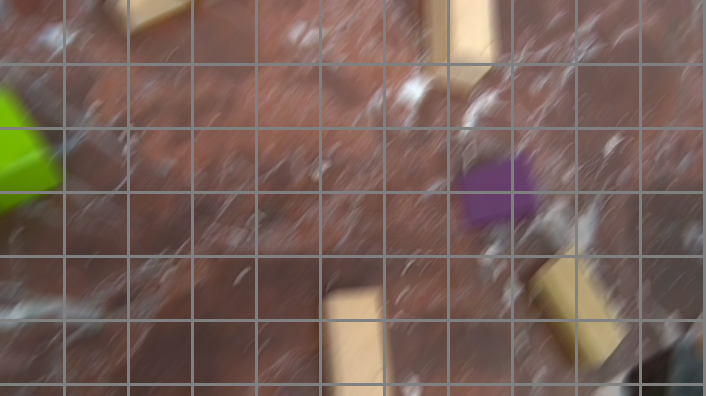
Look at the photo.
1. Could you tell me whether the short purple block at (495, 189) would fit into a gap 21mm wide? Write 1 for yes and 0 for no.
0
